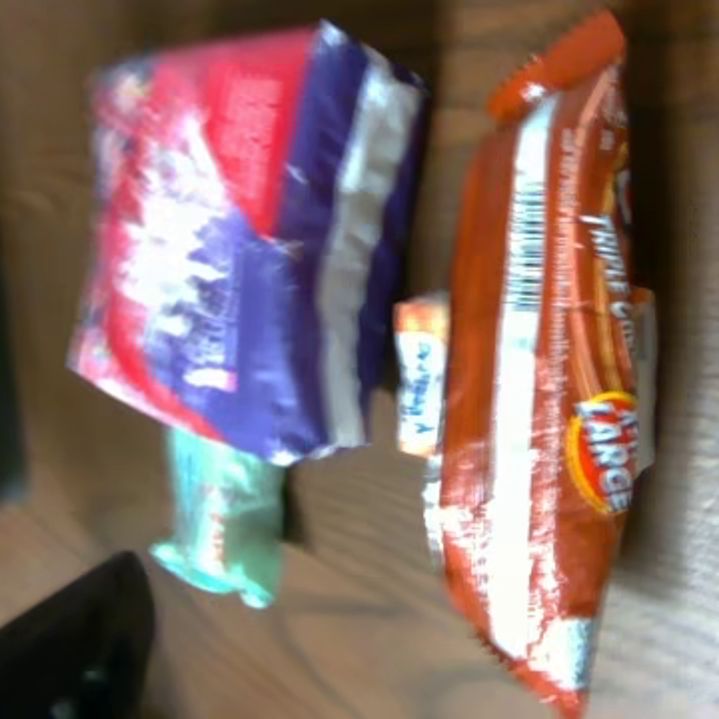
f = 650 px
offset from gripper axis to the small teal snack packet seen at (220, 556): 3.4 inches left, 4.7 inches down.
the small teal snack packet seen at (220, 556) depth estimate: 10.7 inches.
